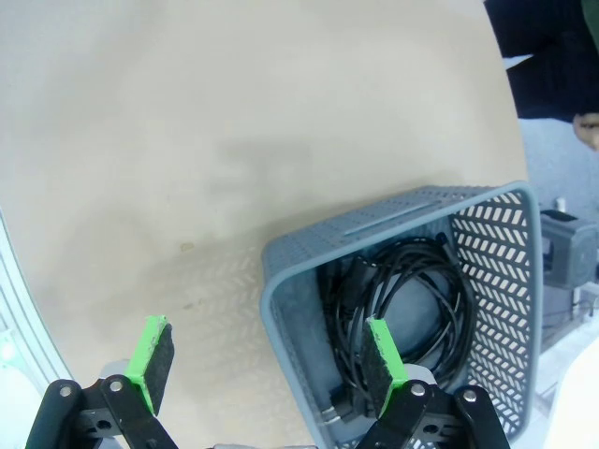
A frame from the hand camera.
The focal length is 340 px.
Question: Estimate how far the spot at pixel (138, 51) lies from the spot at pixel (371, 307) in the physical scene. [centimetres]
Answer: Roughly 31.4 cm.

Question: Estimate depth: the spot at pixel (371, 307). [centimetres]
Answer: Roughly 28.7 cm.

Question: Could you check which is nearer to the camera, the spot at pixel (275, 33) or the spot at pixel (445, 236)?
Answer: The spot at pixel (275, 33).

Question: How much greater is the camera distance to the spot at pixel (293, 103) than to the spot at pixel (516, 220)? [centimetres]
Answer: Roughly 5.0 cm.

Question: What's the 3D distance the spot at pixel (293, 103) to the spot at pixel (516, 220)? [centimetres]
Answer: Roughly 22.2 cm.

Question: For this image, determine the depth of the spot at pixel (230, 286). [centimetres]
Answer: Roughly 31.7 cm.

Question: What is the distance between the camera and the spot at pixel (138, 51)? [centimetres]
Answer: Roughly 26.0 cm.

Question: If you stretched a string from the spot at pixel (275, 33) straight to the spot at pixel (445, 236), how long would it be? [centimetres]
Answer: Roughly 26.8 cm.

